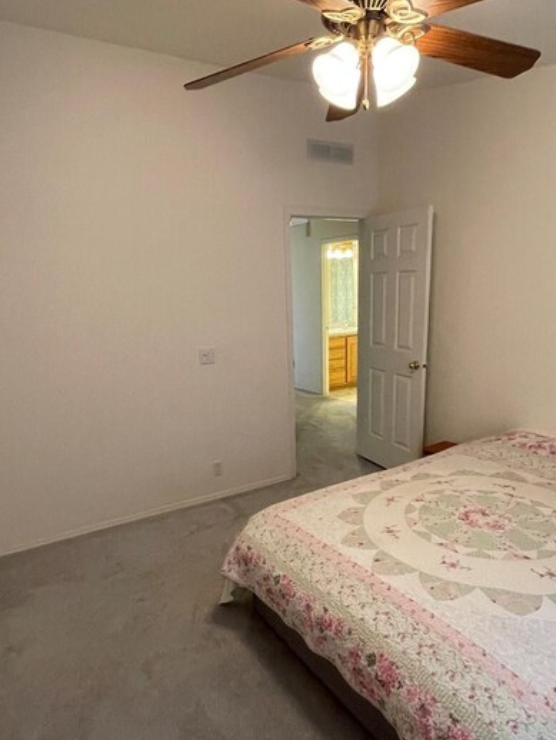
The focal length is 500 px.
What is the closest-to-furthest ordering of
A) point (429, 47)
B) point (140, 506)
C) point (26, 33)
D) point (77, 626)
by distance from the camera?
1. point (429, 47)
2. point (77, 626)
3. point (26, 33)
4. point (140, 506)

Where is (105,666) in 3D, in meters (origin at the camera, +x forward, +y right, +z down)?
(2.02, -0.74, 1.27)

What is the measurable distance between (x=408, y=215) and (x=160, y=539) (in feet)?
9.19

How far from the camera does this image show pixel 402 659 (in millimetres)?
1411

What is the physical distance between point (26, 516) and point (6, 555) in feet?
0.81

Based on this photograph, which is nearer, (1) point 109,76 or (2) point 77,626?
(2) point 77,626

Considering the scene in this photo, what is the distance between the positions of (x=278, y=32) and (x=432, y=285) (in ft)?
6.17

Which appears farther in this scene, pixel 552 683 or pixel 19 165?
pixel 19 165

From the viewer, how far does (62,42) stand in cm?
279

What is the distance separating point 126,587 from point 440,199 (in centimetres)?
320

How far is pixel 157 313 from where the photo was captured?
3.21 meters

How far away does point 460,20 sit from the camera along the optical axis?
7.98 ft

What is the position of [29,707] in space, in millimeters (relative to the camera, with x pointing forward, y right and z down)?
(1816, -961, 1312)

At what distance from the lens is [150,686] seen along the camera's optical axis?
1918 mm

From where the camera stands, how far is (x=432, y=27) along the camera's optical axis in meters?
1.63

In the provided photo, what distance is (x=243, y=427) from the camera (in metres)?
3.66

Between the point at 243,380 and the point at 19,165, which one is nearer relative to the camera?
the point at 19,165

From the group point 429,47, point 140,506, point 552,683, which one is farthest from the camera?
point 140,506

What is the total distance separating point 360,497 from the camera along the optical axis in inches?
92.1

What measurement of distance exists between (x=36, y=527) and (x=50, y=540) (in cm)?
12

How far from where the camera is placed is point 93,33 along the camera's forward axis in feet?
9.05

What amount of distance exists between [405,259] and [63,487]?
283cm

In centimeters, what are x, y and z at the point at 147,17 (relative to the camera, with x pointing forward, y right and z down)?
(253, -62, -165)
